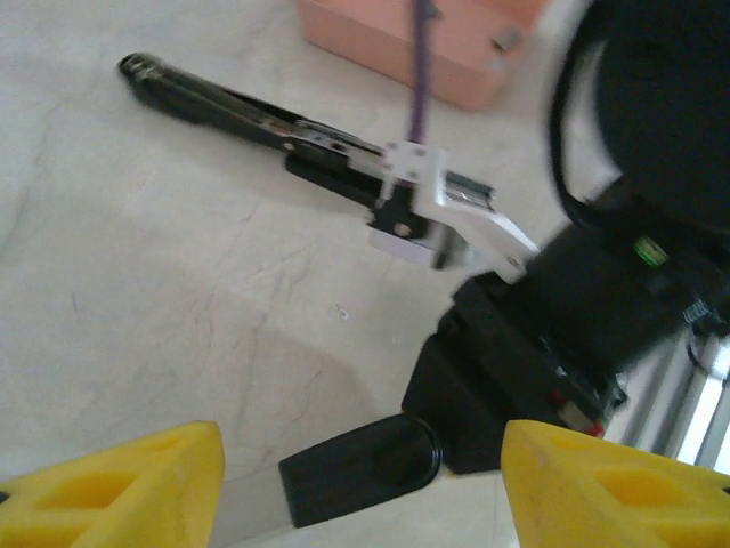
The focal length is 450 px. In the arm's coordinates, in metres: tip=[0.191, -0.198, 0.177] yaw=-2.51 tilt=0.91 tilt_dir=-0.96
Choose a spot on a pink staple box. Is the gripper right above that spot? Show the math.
Pink staple box: pixel (480, 37)
Spot straight below the gripper: (355, 466)
Error right in the image ≈ 0.108 m
Error up in the image ≈ 0.334 m
Image right, in the arm's axes = (cos(yaw), sin(yaw)) = (cos(-2.51), sin(-2.51)) = (-0.807, -0.590)
Image up, in the arm's axes = (-sin(yaw), cos(yaw)) = (0.590, -0.807)
Move = error right × image right + error up × image up = 0.108 × (-0.807, -0.590) + 0.334 × (0.590, -0.807) = (0.110, -0.333) m
Goal = tip + move = (0.191, -0.198) + (0.110, -0.333) = (0.301, -0.531) m
Length of the move = √(0.110² + (-0.333)²) = 0.351 m
Lined up (within 0.02 m)? 0.351 ≥ 0.02, so no
